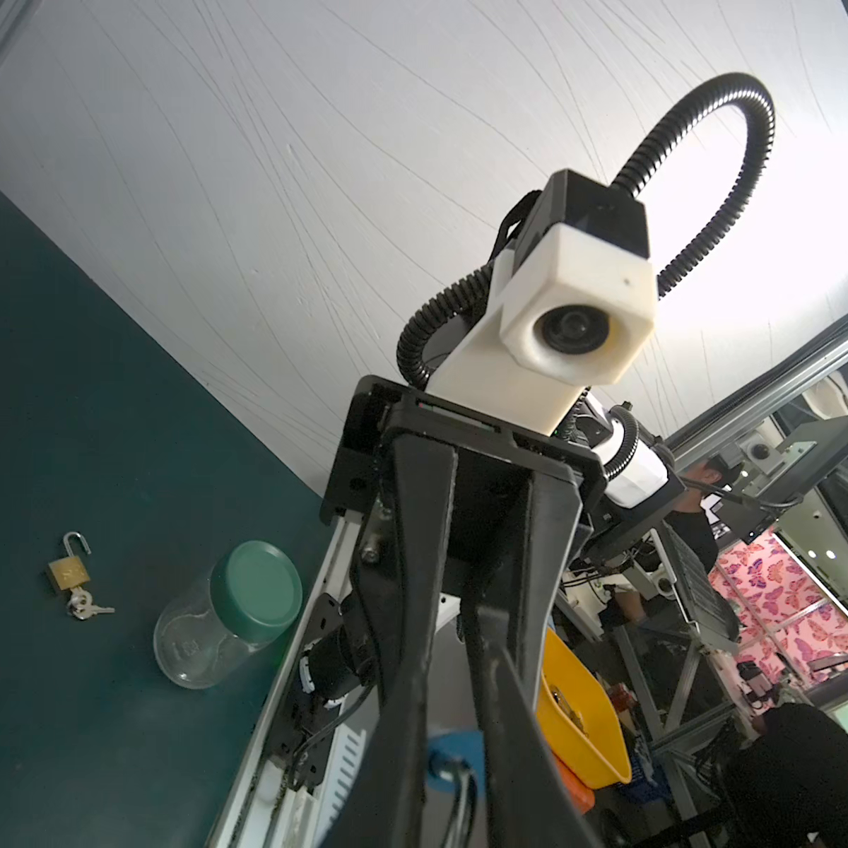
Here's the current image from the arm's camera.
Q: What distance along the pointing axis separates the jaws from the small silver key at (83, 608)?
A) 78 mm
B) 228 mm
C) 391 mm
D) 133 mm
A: B) 228 mm
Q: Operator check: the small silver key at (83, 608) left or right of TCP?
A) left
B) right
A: A) left
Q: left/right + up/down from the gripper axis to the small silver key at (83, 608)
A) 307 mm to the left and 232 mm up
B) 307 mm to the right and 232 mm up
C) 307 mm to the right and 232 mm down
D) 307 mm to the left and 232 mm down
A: D) 307 mm to the left and 232 mm down
